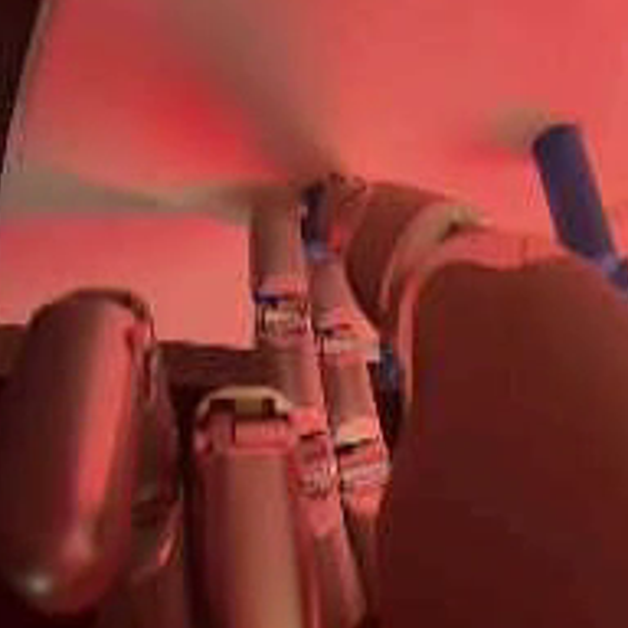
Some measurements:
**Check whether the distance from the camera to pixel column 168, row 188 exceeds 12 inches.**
no

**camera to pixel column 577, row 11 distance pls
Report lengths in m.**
Estimated at 0.087 metres.

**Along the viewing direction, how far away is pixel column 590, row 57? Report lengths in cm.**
It's roughly 9.9 centimetres from the lens.

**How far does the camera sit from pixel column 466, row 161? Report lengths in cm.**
Roughly 13.3 centimetres from the viewpoint.

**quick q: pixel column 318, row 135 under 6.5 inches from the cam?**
yes

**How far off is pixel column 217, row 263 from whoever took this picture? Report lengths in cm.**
16.5 centimetres.

